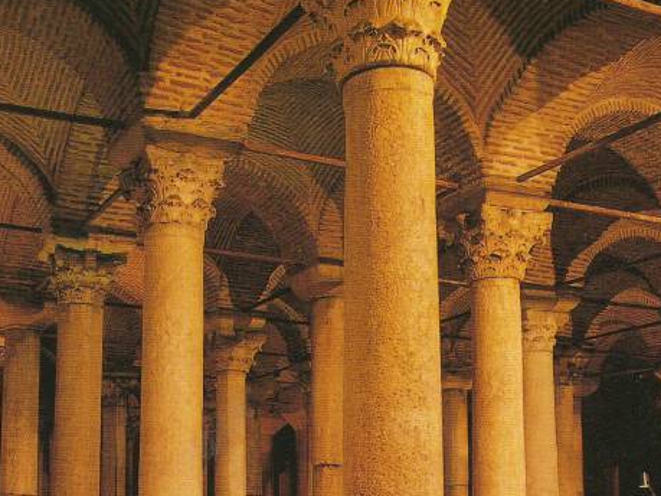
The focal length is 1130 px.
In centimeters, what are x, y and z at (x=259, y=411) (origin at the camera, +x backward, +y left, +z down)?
(-2359, 148, 344)

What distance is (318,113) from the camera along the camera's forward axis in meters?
13.2

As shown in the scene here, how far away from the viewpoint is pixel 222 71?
30.8ft

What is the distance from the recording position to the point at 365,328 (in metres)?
5.84

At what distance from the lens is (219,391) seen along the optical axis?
1706 cm

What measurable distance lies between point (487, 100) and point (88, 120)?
3.74 metres

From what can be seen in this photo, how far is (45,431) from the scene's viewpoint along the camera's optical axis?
28.4 meters

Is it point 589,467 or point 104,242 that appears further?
point 589,467

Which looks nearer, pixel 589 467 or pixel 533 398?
pixel 533 398

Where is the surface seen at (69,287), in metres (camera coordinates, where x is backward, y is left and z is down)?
(-11.92, 2.78, 0.42)

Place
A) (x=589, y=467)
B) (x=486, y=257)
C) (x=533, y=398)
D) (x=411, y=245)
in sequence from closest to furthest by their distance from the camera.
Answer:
(x=411, y=245)
(x=486, y=257)
(x=533, y=398)
(x=589, y=467)

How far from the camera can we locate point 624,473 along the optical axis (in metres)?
27.8

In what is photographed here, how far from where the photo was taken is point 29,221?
45.6 ft

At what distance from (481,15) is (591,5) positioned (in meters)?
0.96

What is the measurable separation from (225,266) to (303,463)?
44.2 feet

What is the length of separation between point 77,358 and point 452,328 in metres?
10.6

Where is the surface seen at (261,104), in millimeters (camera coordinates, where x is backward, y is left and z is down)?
(-13094, 803, -1662)

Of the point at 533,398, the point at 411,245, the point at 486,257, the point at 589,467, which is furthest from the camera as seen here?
the point at 589,467

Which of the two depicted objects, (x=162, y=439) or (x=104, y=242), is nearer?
(x=162, y=439)

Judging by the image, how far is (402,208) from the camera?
596cm

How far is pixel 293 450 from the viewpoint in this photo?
31899mm

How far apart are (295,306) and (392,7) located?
13853mm

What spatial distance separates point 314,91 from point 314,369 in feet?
10.6
